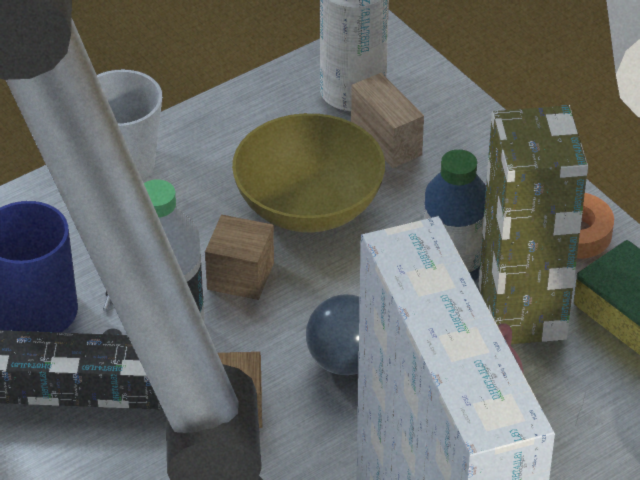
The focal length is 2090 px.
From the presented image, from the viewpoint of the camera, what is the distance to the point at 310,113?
1.891 m

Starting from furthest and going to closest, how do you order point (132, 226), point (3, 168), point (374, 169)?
point (3, 168)
point (374, 169)
point (132, 226)

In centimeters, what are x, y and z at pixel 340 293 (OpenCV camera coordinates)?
(1.8, 4.6, 180.0)

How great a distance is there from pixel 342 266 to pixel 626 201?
131.6 cm

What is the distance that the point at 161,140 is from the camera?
6.356ft

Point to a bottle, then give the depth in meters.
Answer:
(459,205), 1.743 meters

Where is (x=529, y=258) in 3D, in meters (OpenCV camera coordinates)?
(0.169, 0.015, 1.686)

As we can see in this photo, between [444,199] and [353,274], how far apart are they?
12.1 centimetres

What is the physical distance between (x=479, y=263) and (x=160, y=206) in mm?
312

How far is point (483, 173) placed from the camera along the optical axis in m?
1.906

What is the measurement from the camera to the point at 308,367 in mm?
1741

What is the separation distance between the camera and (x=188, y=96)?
3.229 meters

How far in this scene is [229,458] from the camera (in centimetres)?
150.0

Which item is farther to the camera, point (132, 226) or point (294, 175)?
point (294, 175)

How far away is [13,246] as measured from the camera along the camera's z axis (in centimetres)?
177.4

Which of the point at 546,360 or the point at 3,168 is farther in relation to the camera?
the point at 3,168

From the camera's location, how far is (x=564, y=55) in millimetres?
3296

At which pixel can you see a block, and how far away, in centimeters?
(239, 257), 176.6 centimeters

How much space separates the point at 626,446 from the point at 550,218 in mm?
195
